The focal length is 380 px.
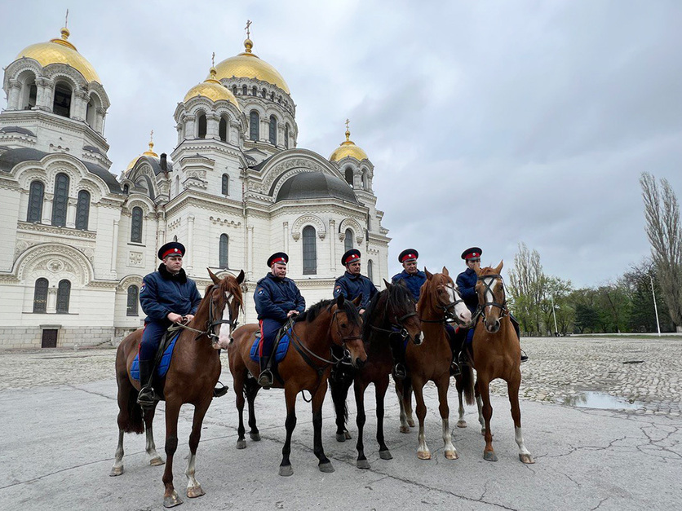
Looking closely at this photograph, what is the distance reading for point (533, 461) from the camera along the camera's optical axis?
4051mm

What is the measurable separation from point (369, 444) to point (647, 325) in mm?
54570

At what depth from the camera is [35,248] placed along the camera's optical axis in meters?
22.7

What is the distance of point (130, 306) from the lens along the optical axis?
1043 inches

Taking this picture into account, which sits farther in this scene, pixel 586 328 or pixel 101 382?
pixel 586 328

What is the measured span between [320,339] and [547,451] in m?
2.90

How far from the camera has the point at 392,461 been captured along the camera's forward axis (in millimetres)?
4190

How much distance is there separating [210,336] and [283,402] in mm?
4652

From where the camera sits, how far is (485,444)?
15.2 feet

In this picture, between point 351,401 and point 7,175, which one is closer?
point 351,401

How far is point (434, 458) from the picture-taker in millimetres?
4263

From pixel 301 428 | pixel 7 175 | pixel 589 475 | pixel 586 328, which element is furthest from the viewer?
pixel 586 328

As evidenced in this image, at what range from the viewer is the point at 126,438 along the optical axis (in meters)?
5.13

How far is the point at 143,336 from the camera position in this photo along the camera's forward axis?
12.7 feet

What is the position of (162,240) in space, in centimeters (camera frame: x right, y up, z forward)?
(-1378, 120, 2888)

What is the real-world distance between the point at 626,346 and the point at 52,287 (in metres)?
34.0

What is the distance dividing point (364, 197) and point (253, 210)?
1524 centimetres

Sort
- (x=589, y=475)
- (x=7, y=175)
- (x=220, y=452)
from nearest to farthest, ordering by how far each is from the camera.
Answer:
(x=589, y=475) < (x=220, y=452) < (x=7, y=175)

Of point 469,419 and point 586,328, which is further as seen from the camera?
point 586,328

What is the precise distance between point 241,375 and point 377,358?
2.00 metres

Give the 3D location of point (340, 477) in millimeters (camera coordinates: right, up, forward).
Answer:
(-8, -2207, 3767)

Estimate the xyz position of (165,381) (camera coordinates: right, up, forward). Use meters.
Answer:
(-1.73, -1.24, 3.68)

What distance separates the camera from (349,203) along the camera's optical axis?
29.2 m
